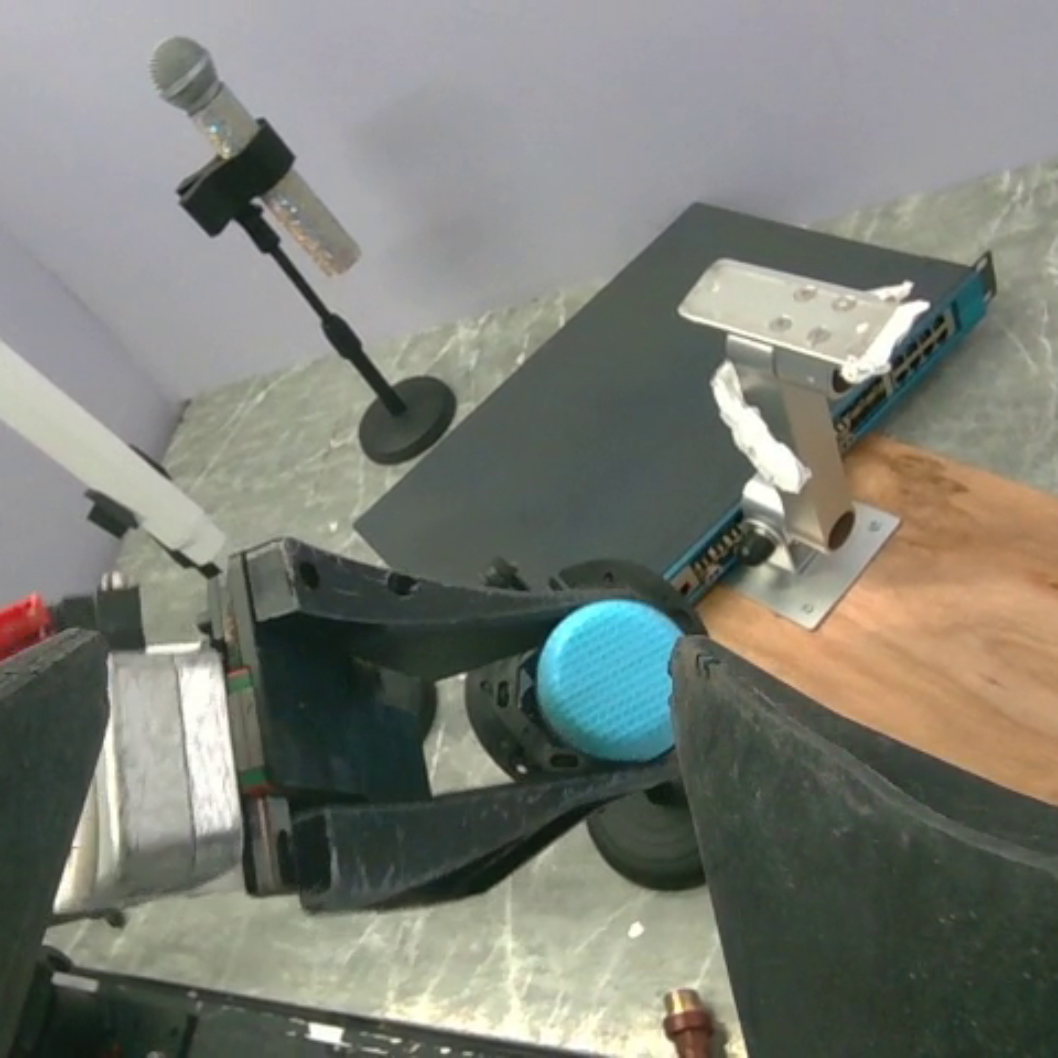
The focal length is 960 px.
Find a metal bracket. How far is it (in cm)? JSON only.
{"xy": [803, 325], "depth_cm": 44.0}
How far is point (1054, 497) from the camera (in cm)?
60.7
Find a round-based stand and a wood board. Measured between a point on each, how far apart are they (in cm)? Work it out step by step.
Round-based stand: pixel (393, 435), depth ~ 97.7 cm
Wood board: pixel (1017, 627), depth ~ 56.1 cm
Offset across the image ~ 41.0 cm
Depth offset = 97.7 - 56.1 = 41.6 cm
Straight-line distance = sqrt(offset across the image**2 + depth offset**2) = sqrt(41.0**2 + 41.6**2) = 58.4 cm
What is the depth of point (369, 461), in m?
0.997
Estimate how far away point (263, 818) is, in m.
0.225
